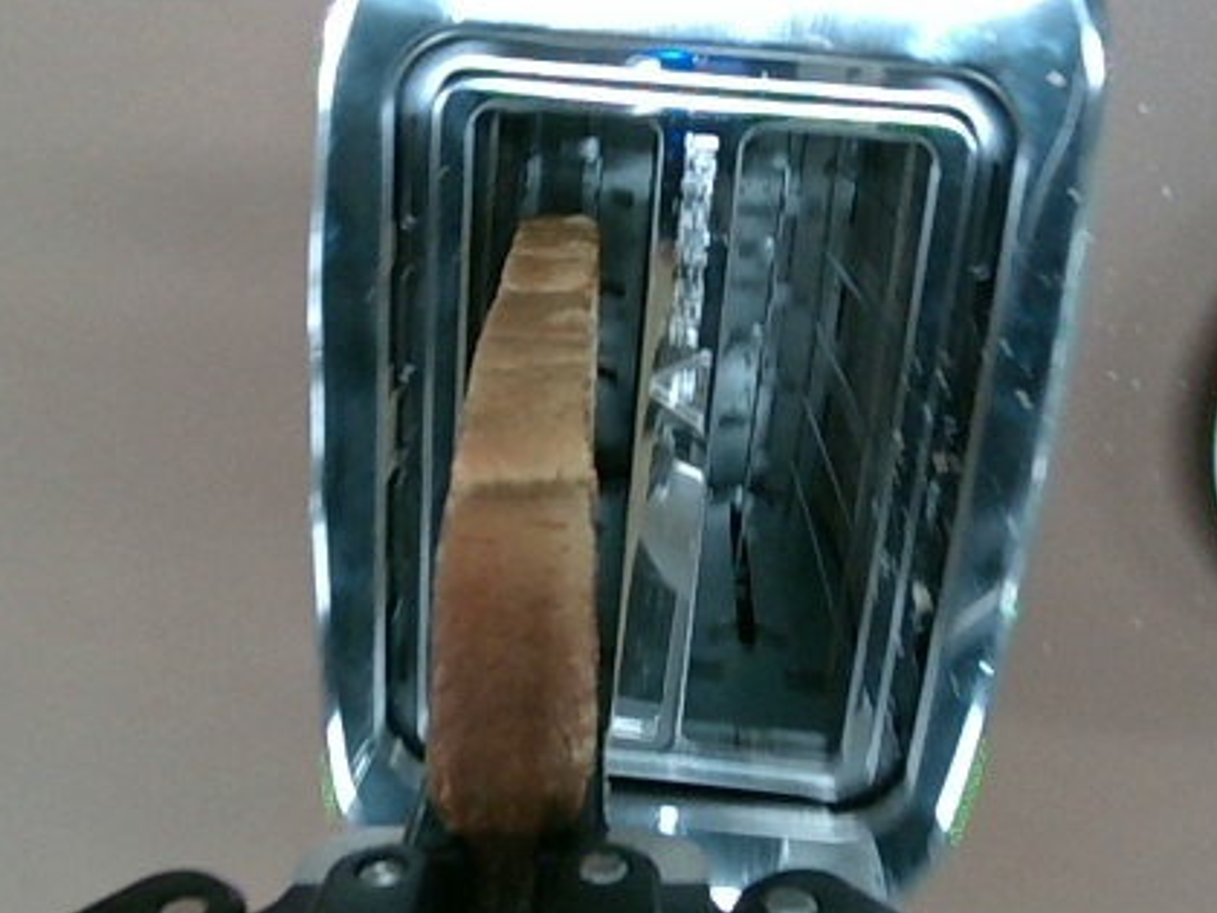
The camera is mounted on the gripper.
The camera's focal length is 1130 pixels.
Seen from the camera, the slice lies at a depth of five inches.
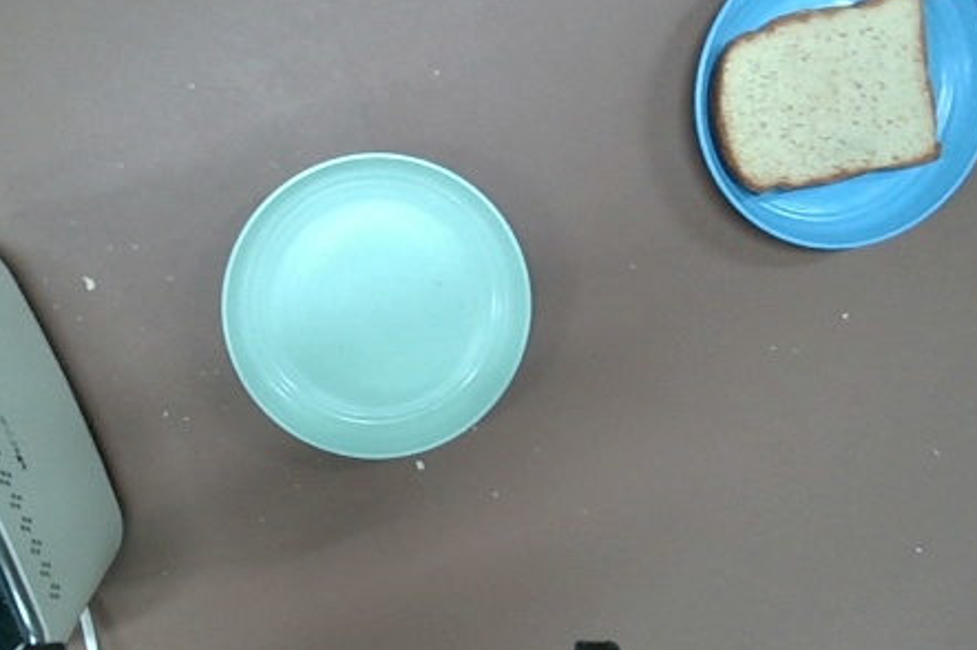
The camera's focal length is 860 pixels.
Seen from the camera, the blue plate at (971, 85) lies at a depth of twenty-two inches.
